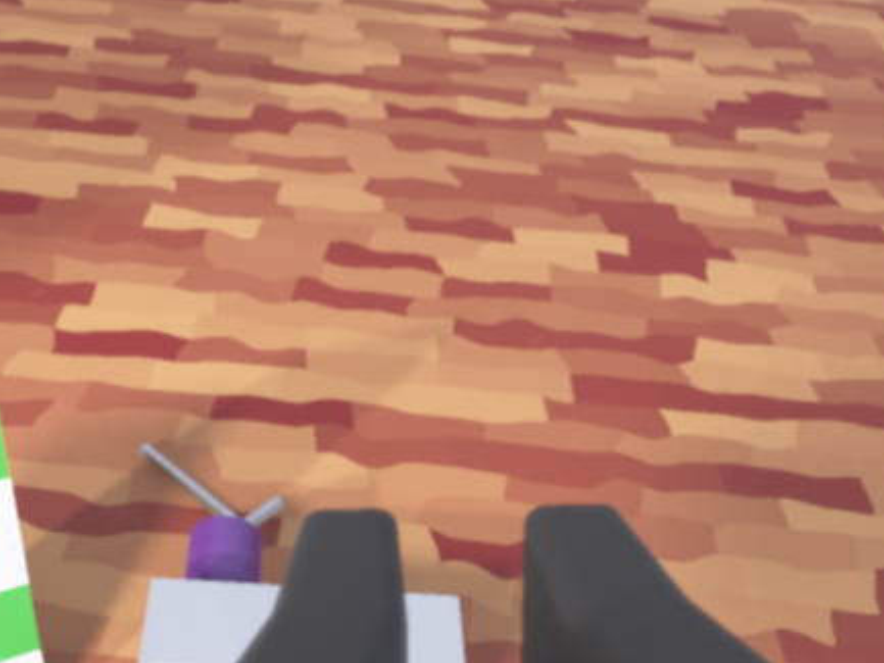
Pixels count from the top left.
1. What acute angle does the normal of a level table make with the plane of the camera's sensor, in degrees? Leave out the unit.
38
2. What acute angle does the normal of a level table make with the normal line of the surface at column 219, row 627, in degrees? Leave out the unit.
0
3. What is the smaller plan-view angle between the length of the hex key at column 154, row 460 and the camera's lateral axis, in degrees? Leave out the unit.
39
